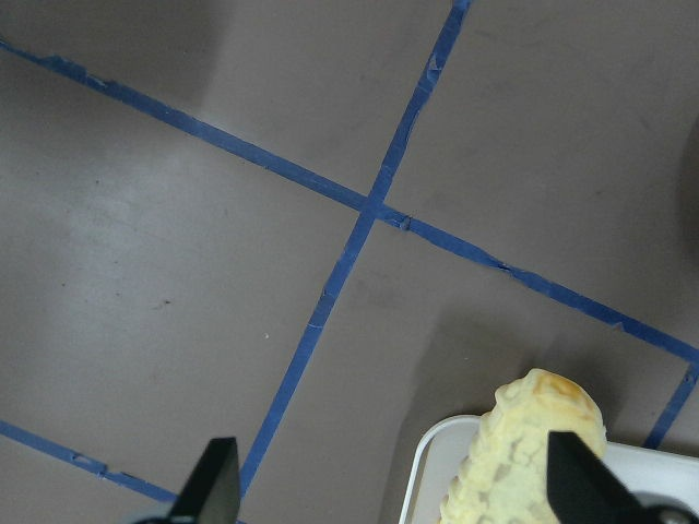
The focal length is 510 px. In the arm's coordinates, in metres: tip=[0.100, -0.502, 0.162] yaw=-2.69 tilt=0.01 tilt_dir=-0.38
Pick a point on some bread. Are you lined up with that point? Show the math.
Bread: at (498, 488)
Spot straight below the gripper: (372, 324)
Gap right in the image: about 0.069 m
Gap up in the image: about -0.086 m
Image right, in the arm's axes = (cos(yaw), sin(yaw)) = (cos(-2.69), sin(-2.69)) = (-0.900, -0.436)
Image up, in the arm's axes = (-sin(yaw), cos(yaw)) = (0.436, -0.900)
Move = gap right * image right + gap up * image up = 0.069 * (-0.900, -0.436) + (-0.086) * (0.436, -0.900) = (-0.100, 0.047) m
Goal = tip + move = (0.100, -0.502) + (-0.100, 0.047) = (0.000, -0.455) m
Distance to move = sqrt((-0.100)^2 + 0.047^2) = 0.110 m
Lined up (within 0.02 m)? 0.110 >= 0.02, so no
